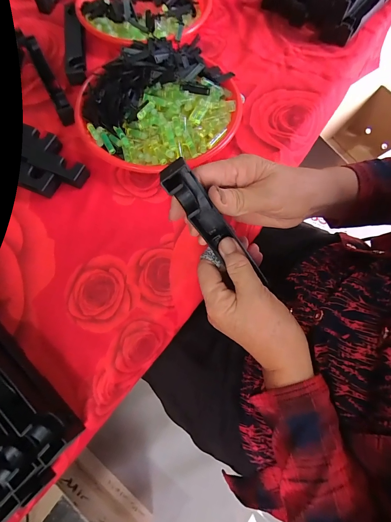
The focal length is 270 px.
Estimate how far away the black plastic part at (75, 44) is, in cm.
47.5
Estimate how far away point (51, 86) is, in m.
0.44
